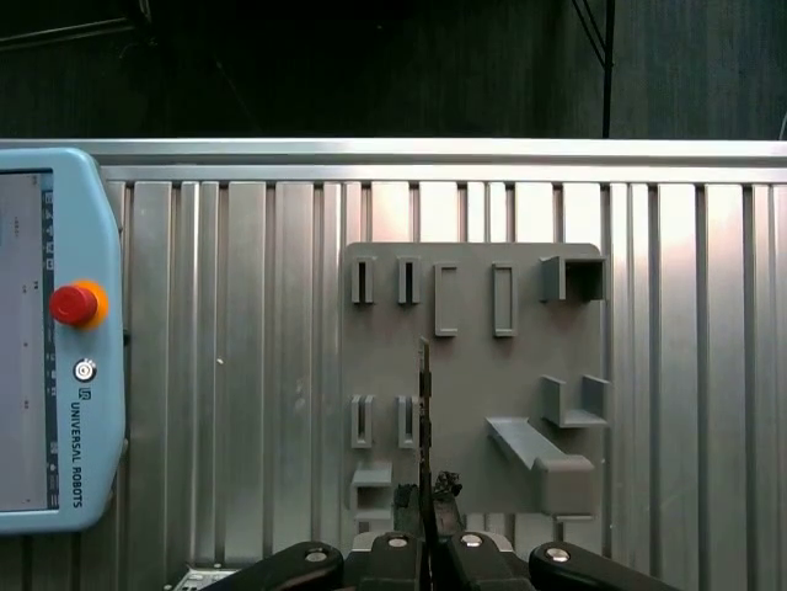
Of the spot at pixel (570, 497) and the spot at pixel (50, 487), the spot at pixel (570, 497) is higher.
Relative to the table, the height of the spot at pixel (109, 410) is 3.4 cm.
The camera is 39.9 cm above the table.
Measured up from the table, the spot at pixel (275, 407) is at 0.0 cm.
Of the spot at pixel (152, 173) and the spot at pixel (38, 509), the spot at pixel (38, 509) is higher.
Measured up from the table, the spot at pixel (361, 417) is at 1.8 cm.
